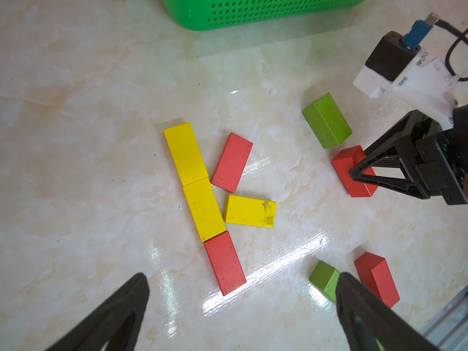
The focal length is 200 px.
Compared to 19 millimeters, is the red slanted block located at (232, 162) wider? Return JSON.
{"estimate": true}
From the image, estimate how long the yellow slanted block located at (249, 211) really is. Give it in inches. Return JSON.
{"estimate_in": 2.4}
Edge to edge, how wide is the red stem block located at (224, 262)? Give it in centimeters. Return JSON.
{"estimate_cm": 2.9}
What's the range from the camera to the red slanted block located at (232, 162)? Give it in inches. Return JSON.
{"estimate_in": 9.1}
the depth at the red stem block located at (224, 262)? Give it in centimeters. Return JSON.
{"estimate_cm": 21.9}
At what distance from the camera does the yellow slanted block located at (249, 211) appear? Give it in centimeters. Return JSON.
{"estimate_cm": 23.1}
